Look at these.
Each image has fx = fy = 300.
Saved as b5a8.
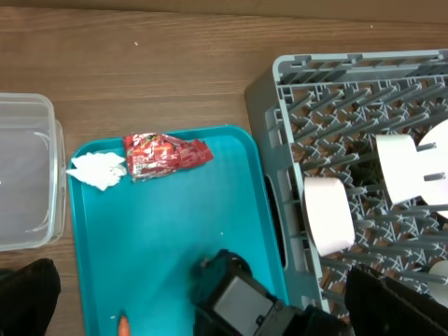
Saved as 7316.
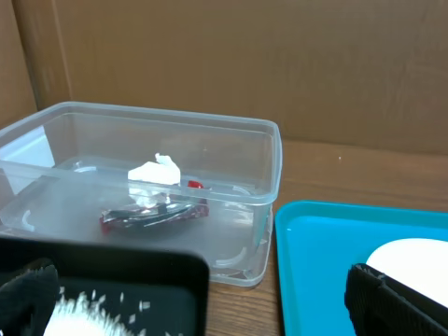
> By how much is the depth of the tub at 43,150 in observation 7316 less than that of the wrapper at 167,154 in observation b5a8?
2.6 in
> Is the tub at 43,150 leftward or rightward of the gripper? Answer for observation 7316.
left
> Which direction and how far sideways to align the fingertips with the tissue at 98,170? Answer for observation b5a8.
6.1 in to the left
